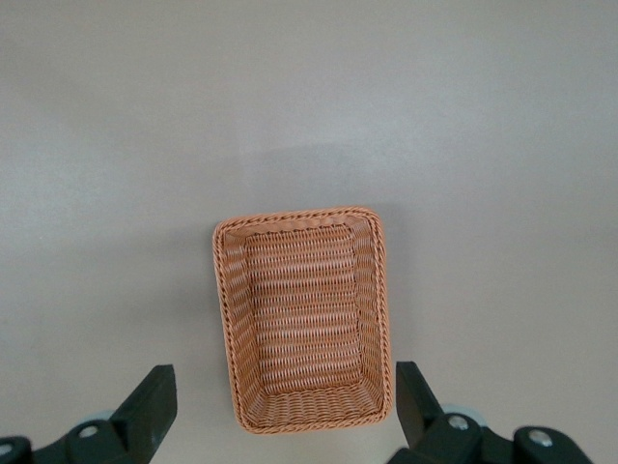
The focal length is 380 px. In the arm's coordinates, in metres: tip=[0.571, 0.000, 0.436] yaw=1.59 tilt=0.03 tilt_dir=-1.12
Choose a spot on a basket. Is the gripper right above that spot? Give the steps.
Basket: at (301, 282)
Where the gripper would land: (309, 236)
Gap right in the image ≈ -0.013 m
Gap up in the image ≈ -0.074 m
Image right, in the arm's axes = (cos(yaw), sin(yaw)) = (cos(1.59), sin(1.59)) = (-0.019, 1.000)
Image up, in the arm's axes = (-sin(yaw), cos(yaw)) = (-1.000, -0.019)
Move = gap right · image right + gap up · image up = -0.013 · (-0.019, 1.000) + (-0.074) · (-1.000, -0.019) = (0.074, -0.012) m
Goal = tip + move = (0.571, 0.000) + (0.074, -0.012) = (0.645, -0.012) m
Length of the move = √(0.074² + (-0.012)²) = 0.075 m
Lined up (within 0.02 m)? 0.075 ≥ 0.02, so no
